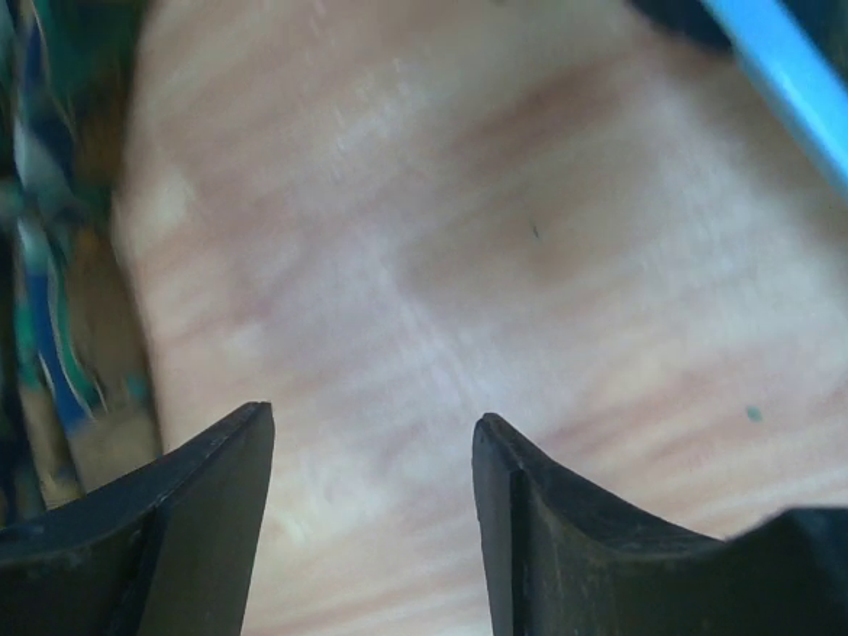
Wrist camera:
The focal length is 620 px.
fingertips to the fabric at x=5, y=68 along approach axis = 11.2 centimetres
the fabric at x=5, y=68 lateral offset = Left by 11.9 centimetres
